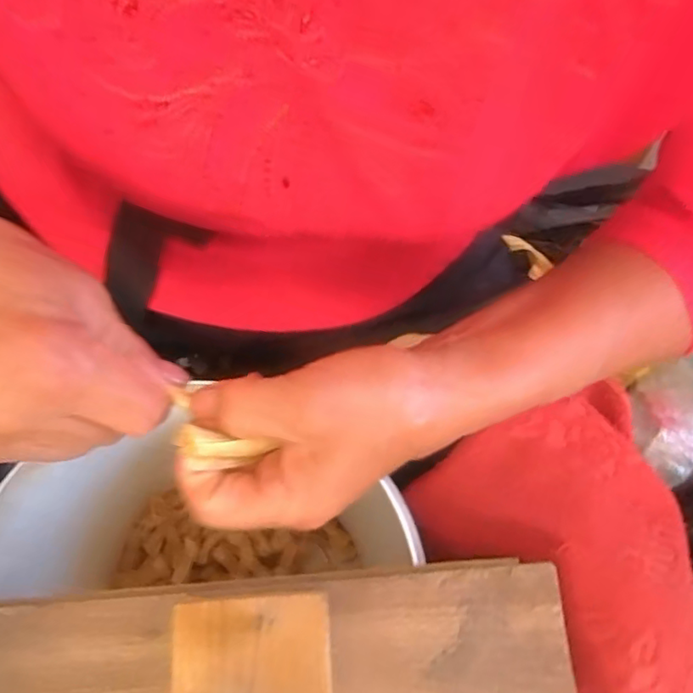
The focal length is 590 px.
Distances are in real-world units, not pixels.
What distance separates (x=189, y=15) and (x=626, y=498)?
0.379 m

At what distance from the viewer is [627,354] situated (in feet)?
0.905

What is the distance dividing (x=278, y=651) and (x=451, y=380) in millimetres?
193

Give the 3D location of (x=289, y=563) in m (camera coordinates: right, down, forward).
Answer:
(-0.060, 0.228, 0.594)

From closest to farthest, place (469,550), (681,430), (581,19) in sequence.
1. (581,19)
2. (469,550)
3. (681,430)

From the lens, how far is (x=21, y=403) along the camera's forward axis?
0.626ft

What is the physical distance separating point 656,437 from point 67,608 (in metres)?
0.426

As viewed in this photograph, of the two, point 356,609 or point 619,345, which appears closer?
point 619,345

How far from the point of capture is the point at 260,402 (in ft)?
0.719

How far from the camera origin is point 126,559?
59.8cm

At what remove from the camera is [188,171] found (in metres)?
0.249

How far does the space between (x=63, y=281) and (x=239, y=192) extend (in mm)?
84

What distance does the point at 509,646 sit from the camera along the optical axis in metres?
0.340

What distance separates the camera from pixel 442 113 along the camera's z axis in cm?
21.4

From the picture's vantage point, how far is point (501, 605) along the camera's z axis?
0.348 m

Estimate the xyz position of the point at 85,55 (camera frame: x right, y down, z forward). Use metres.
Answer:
(-0.086, -0.094, 0.207)

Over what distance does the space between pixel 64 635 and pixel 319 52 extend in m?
0.335

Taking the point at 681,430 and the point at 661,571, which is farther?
the point at 681,430

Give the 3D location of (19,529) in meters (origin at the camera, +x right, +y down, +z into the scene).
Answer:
(-0.236, 0.133, 0.405)

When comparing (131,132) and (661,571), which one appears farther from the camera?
(661,571)

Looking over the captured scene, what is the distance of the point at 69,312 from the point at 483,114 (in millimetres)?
158

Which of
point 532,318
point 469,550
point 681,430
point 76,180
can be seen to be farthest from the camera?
point 681,430

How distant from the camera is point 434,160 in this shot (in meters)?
0.236
